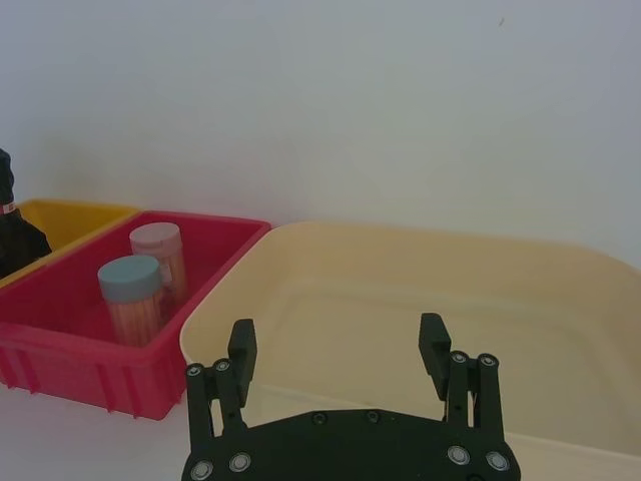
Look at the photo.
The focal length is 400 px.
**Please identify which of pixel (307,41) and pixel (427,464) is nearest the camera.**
pixel (427,464)

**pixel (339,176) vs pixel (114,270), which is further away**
pixel (339,176)

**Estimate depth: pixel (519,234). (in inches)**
around 15.6 inches

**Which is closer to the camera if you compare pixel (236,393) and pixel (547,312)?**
pixel (236,393)

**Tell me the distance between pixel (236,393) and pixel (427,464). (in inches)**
around 2.7 inches

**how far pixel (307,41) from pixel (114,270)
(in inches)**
around 11.0 inches

